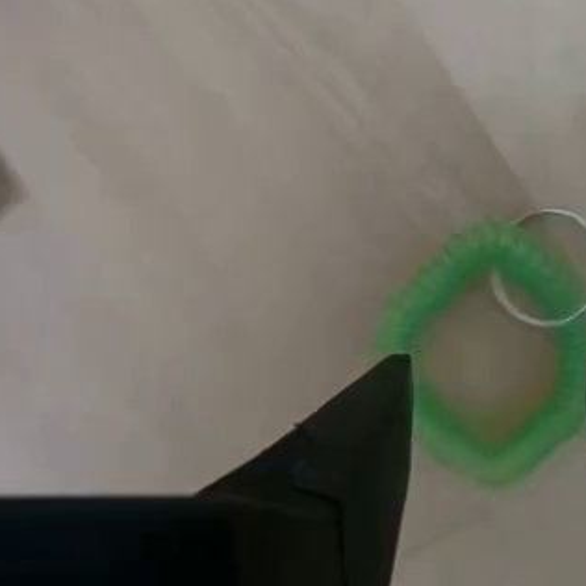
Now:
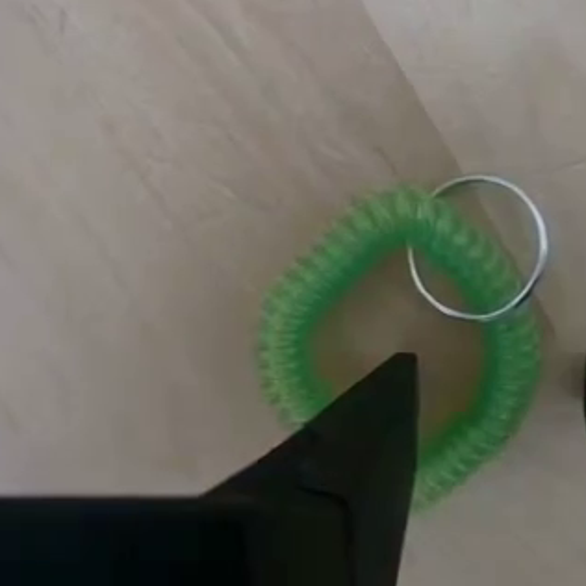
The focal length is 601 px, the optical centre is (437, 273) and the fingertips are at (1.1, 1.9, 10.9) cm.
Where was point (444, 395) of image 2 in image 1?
[526, 389]
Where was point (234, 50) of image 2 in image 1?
[352, 116]
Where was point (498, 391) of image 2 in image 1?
[569, 385]
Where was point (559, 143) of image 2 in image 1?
out of view
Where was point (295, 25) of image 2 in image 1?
[397, 93]
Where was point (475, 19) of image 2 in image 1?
[541, 82]
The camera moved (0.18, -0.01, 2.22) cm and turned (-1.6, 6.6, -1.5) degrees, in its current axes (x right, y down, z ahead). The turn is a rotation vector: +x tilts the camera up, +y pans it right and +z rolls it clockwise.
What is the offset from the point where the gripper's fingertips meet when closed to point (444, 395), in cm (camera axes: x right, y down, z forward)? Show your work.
Match in image 1: (526, 389)
Lens distortion: small
Without the rotation = (526, 389) rotated by (1.6, -6.6, 1.5) degrees = (453, 372)
Parallax in y = 372 − 395 = -23 px
Pixels from centre = 372 − 273 = 99 px
Depth = (focal length × move down − pixels from centre × move ahead) / parallax = (601 × (-0.01) − 99 × 2.22) / (-23) = (-6.01 − 219.78) / (-23) = -225.79 / (-23) = 9.8 cm
Right of the camera = (x − centre x) × depth / focal length = (444 − 437) × 9.8 / 601 = 0.1 cm
Down from the camera = (y − centre y) × depth / focal length = (395 − 273) × 9.8 / 601 = 2.0 cm
Offset = (right, down, depth) − fingertips = (0.1, 2.0, 9.8) − (1.1, 1.9, 10.9) = (-1.0, 0.1, -1.1) cm
Would the fingertips close on that exact spot? yes
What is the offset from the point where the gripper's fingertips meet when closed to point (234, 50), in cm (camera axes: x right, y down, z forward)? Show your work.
Match in image 1: (352, 116)
Lens distortion: small
Without the rotation = (352, 116) rotated by (1.6, -6.6, 1.5) degrees = (283, 91)
Parallax in x = 283 − 234 = 49 px
Pixels from centre = 283 − 437 = -154 px
Depth = (focal length × move right − pixels from centre × move ahead) / parallax = (601 × 0.18 − (-154) × 2.22) / 49 = (108.18 − (-341.88)) / 49 = 450.06 / 49 = 9.2 cm
Right of the camera = (x − centre x) × depth / focal length = (234 − 437) × 9.2 / 601 = -3.1 cm
Down from the camera = (y − centre y) × depth / focal length = (50 − 273) × 9.2 / 601 = -3.4 cm
Offset = (right, down, depth) − fingertips = (-3.1, -3.4, 9.2) − (1.1, 1.9, 10.9) = (-4.2, -5.3, -1.7) cm
Would the fingertips close on that exact spot? no
